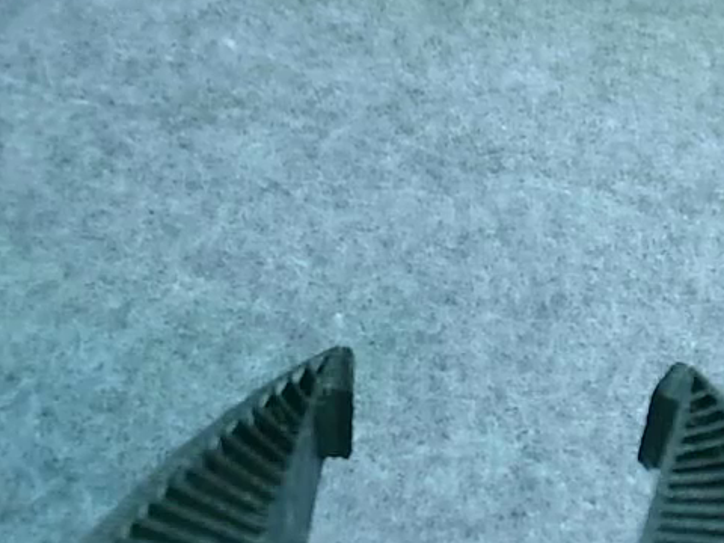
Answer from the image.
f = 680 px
- What's the camera depth reading for the point at (611, 522)?
- Depth: 162 millimetres.
- i need the depth for the point at (160, 153)
- The depth is 174 millimetres.
- how far between the point at (411, 9) and the point at (611, 522)
- I get 153 millimetres.
- I'd like to know which is nearer the camera: the point at (411, 9) or the point at (131, 260).
- The point at (131, 260).
- So how far away from us is the point at (427, 195) in this picture?
- It's roughly 183 millimetres from the lens.
- How far is the point at (432, 412) from me, looking through this camera?
- The depth is 163 millimetres.
- Range to the point at (403, 409)?
- 162 millimetres, roughly.
